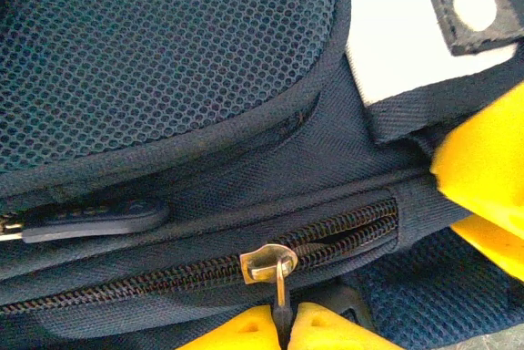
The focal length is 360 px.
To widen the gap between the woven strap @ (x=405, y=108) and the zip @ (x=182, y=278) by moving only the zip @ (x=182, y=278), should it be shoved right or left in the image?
left
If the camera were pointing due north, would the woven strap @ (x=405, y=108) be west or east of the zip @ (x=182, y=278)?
east
